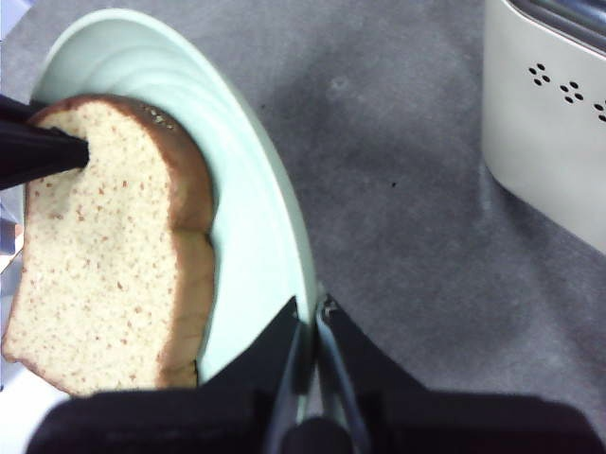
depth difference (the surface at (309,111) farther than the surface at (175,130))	220 mm
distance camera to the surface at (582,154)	192 mm
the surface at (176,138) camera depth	154 mm
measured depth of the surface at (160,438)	53 mm
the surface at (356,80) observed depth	368 mm
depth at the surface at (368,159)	341 mm
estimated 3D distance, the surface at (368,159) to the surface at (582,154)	168 mm
